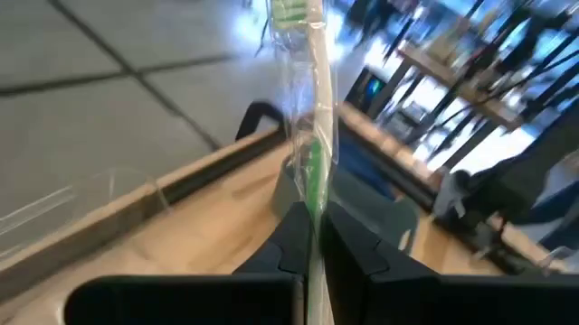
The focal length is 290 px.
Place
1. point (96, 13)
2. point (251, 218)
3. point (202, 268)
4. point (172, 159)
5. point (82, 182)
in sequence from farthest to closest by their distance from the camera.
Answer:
point (96, 13) > point (172, 159) > point (82, 182) > point (251, 218) > point (202, 268)

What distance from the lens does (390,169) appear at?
63.1 centimetres

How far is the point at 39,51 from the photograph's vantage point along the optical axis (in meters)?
1.727

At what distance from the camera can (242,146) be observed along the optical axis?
0.490 meters

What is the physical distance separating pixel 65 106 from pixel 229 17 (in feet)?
7.597

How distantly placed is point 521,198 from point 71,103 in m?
1.923

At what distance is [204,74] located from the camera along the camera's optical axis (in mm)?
2284

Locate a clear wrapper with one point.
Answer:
[311,107]

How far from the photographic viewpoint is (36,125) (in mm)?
1366

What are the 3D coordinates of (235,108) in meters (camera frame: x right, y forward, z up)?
(-0.402, 2.117, 0.409)

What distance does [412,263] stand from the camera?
0.206 ft

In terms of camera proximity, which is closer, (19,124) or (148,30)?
(19,124)

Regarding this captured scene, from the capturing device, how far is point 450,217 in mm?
568

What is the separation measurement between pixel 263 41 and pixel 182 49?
1.060m

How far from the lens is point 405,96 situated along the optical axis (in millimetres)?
2696

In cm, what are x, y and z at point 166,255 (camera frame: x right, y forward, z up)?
(-14.1, 32.8, -10.1)

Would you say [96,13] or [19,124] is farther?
[96,13]

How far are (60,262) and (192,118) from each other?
1671 millimetres
